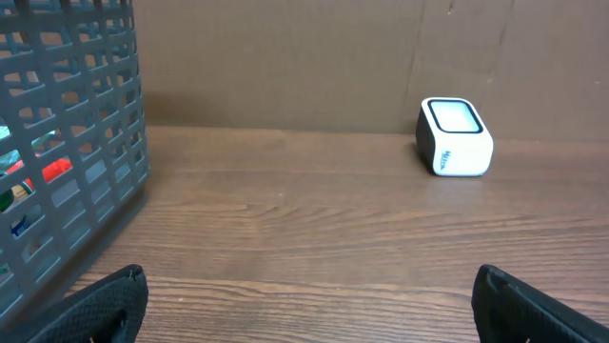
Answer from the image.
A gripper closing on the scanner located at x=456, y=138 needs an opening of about 11.3cm.
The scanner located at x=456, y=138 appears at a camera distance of 45.8cm.
